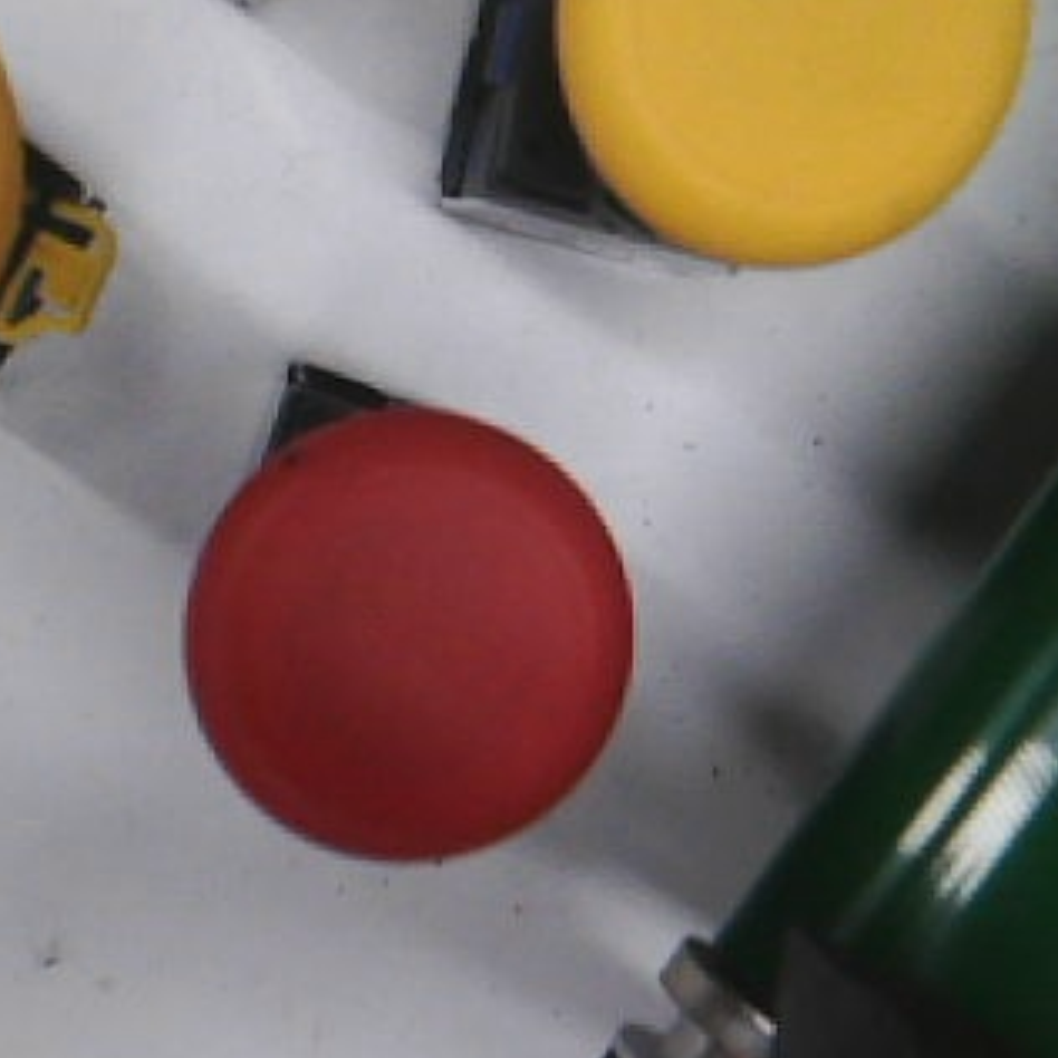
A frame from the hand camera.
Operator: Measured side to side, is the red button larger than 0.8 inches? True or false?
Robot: True.
